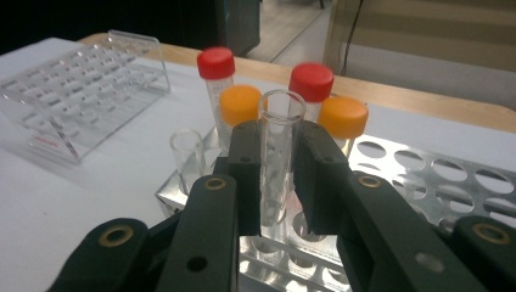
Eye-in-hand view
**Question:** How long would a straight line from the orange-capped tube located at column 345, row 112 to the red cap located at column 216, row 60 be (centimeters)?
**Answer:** About 7.5 centimeters.

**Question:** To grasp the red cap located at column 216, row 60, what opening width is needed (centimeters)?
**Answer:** About 2.0 centimeters.

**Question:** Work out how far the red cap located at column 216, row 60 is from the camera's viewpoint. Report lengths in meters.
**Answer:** About 0.145 meters.

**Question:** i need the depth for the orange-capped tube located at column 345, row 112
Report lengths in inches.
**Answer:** About 4.5 inches.

